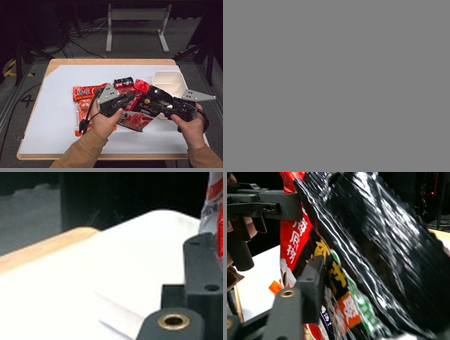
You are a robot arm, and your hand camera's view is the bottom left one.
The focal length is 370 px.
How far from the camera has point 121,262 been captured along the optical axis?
0.43m

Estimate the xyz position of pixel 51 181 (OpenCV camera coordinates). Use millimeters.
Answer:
(-398, -517, 2745)

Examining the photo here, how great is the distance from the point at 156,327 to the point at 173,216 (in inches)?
15.35

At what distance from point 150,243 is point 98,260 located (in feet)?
0.27

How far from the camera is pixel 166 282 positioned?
402 millimetres

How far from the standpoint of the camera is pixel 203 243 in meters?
0.11

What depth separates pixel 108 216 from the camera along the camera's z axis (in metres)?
1.60

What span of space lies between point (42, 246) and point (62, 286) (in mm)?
141

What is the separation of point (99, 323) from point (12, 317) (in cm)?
9.5

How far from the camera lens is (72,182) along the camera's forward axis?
5.034 feet

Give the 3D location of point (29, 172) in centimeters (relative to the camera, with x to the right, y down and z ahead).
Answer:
(-51.4, -54.0, 261.4)

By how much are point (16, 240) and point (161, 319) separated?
2.04m

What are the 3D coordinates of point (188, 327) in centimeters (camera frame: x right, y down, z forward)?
(1.6, 1.5, 7.2)

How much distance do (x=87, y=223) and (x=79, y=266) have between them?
3.705 feet

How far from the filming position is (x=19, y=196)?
2.60m

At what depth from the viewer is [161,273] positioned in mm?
400

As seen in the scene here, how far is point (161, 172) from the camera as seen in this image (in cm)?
134.8

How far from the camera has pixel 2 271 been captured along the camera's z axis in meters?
0.53
